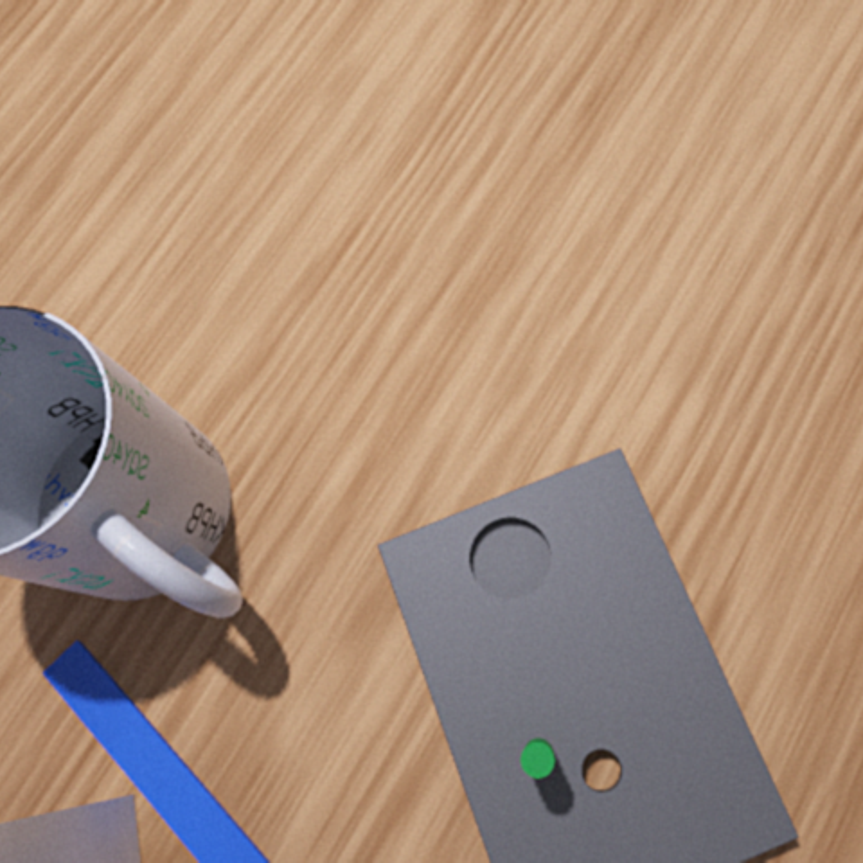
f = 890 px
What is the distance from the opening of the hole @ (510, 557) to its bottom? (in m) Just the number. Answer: 0.007
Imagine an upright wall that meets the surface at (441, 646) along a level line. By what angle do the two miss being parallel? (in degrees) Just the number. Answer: 90
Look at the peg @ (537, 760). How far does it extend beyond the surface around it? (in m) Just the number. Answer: 0.037
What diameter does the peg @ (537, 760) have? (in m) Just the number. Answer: 0.011
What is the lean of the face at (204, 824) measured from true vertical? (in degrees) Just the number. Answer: 90
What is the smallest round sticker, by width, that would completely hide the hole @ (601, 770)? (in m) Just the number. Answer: 0.014
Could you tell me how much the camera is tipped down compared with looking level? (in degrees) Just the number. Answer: 71
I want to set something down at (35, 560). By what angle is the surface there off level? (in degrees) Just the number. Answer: 90
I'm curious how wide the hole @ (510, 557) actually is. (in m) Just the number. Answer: 0.031
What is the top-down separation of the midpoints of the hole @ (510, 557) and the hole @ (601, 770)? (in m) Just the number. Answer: 0.082
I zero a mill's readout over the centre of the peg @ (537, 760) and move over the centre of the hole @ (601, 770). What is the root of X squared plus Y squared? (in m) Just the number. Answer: 0.023
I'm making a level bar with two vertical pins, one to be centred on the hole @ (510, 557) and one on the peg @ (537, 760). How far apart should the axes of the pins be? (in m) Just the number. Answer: 0.071
